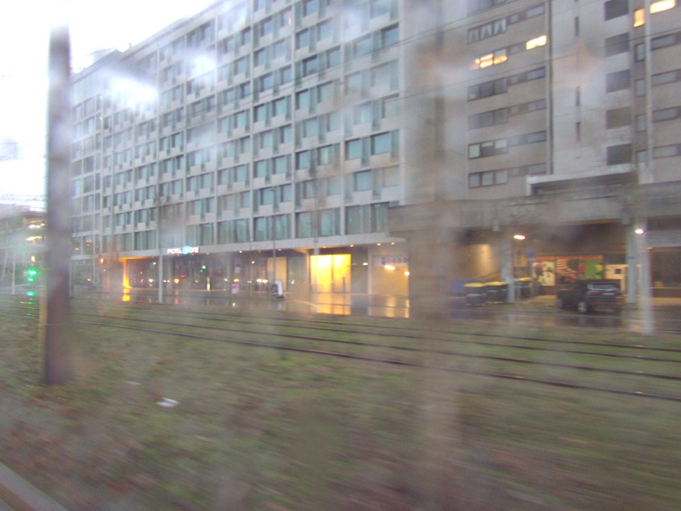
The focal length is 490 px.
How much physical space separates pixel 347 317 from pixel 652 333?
8925 mm

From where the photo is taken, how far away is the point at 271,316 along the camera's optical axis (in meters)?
17.0

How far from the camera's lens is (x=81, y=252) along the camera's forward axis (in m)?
75.5

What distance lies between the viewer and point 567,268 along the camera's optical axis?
3776 centimetres

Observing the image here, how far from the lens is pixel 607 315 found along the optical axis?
24.3 m

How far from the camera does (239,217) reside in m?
50.5

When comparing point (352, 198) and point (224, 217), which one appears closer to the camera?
point (352, 198)

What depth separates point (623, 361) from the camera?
805cm

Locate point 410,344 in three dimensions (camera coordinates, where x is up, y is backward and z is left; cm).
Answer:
(-175, -999, -139)

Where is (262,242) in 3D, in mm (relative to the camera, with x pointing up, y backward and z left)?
(1350, -48881, 7932)

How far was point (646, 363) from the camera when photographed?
796cm

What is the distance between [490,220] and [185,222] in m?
35.9

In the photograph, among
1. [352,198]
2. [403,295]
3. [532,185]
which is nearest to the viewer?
[532,185]

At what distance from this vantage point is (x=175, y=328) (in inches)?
481

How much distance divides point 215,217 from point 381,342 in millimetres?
45424

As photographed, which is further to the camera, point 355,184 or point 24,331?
point 355,184

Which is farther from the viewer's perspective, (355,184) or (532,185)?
(355,184)

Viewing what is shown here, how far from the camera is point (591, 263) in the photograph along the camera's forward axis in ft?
121

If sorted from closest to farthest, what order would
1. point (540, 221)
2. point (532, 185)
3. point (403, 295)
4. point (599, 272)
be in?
point (540, 221)
point (599, 272)
point (532, 185)
point (403, 295)

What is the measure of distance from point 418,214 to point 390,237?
2.72m

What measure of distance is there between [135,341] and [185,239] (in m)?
48.0

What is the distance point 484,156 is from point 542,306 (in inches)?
872

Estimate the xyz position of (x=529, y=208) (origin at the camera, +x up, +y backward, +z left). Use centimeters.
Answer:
(291, -3241, -1194)
